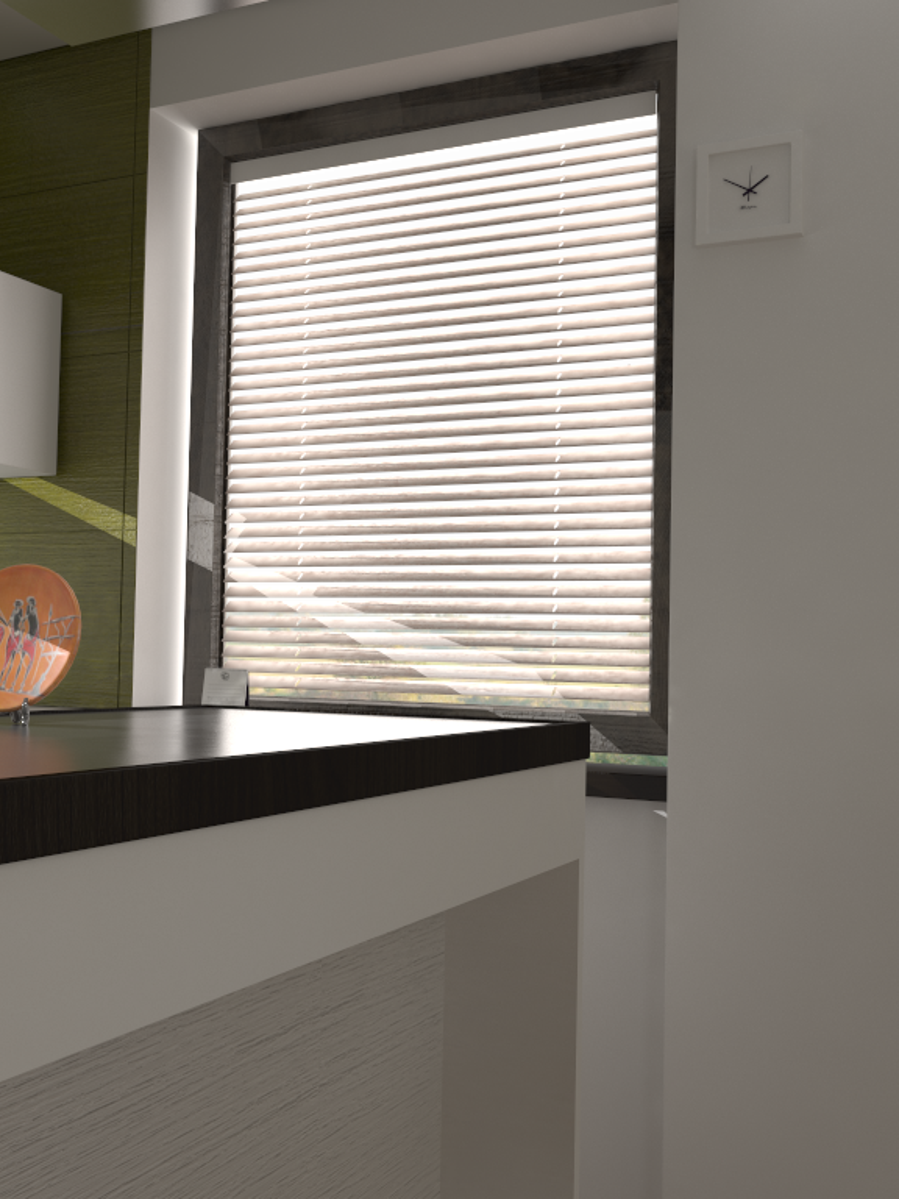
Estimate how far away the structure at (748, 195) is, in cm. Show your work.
Edges: (748, 137), (748, 239)
Actual span ≈ 17.9 cm
Apparent span = 239 - 137 = 102 px
Focal length ≈ 1380 px
Depth = focal length * actual span / apparent span = 1380 * 17.9 / 102 = 242.2 cm
